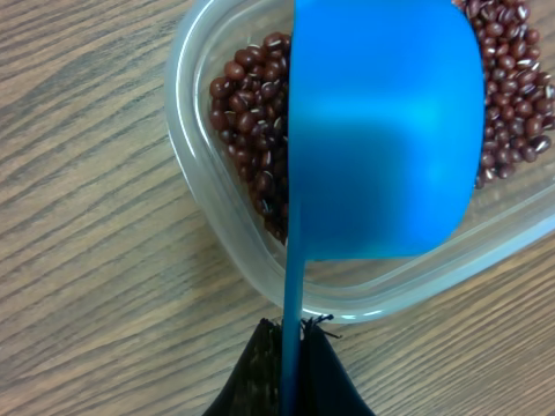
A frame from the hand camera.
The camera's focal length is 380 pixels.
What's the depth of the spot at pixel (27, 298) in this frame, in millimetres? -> Depth: 179 mm.
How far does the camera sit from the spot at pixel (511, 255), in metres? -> Maybe 0.198 m.
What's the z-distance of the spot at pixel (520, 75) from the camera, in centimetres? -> I'd estimate 15.0 cm.
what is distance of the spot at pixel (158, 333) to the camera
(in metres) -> 0.186 m from the camera.
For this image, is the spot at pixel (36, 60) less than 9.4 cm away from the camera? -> No.
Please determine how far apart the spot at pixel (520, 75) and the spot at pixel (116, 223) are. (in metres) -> roughly 0.190 m
